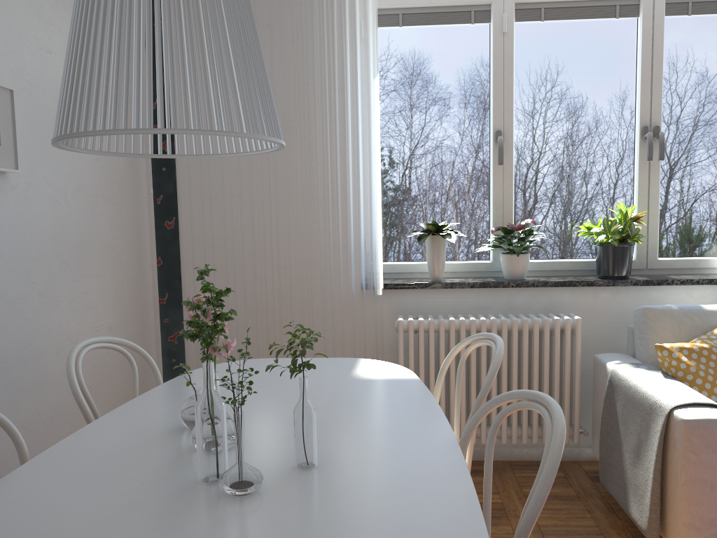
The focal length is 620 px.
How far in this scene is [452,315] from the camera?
3.18 meters

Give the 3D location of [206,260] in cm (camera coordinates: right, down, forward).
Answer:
(-77, -10, 314)

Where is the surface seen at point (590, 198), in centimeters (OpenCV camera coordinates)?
(124, -44, 333)

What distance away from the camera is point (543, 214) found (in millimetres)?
3350

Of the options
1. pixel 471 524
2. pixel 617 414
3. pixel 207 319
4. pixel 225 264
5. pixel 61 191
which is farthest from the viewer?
pixel 225 264

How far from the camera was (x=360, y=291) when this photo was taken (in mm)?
3136

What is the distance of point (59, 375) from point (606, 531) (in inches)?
87.5

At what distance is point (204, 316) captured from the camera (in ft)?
3.93

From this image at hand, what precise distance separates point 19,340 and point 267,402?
985 mm

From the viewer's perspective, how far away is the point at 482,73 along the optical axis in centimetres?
329

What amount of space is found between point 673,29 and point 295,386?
2786mm

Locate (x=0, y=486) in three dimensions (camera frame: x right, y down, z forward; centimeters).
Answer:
(-69, 40, 120)

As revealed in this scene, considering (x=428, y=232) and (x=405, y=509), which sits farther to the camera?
(x=428, y=232)

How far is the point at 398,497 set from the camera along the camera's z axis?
112 centimetres

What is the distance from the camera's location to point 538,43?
3.26 m

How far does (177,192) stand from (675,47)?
267 cm

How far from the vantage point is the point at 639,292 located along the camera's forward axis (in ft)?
10.2

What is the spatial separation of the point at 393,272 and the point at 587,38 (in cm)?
159

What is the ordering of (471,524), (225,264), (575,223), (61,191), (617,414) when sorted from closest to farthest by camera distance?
(471,524), (61,191), (617,414), (225,264), (575,223)

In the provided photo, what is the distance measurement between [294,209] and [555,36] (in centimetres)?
165

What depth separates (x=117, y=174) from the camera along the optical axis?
2858mm

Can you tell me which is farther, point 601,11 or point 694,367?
point 601,11

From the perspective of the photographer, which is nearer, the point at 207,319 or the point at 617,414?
the point at 207,319
